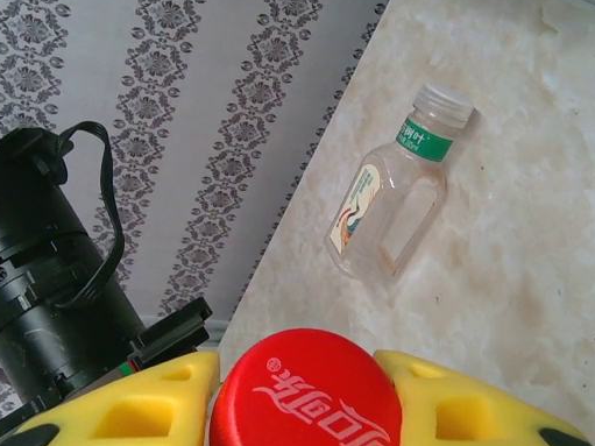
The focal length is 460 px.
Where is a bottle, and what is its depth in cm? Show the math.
Pixel: (395, 203)
Opposite edges: (355, 276), (448, 91)
Apparent size = sqrt((448 - 355)^2 + (276 - 91)^2) = 207 px
Real size: about 17.2 cm
Depth = focal length * real size / apparent size = 460 * 17.2 / 207 = 38.2 cm
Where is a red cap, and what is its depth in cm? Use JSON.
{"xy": [305, 413], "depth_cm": 7.1}
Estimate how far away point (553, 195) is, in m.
0.277
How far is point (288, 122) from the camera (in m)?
0.634
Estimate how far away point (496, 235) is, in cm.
31.1
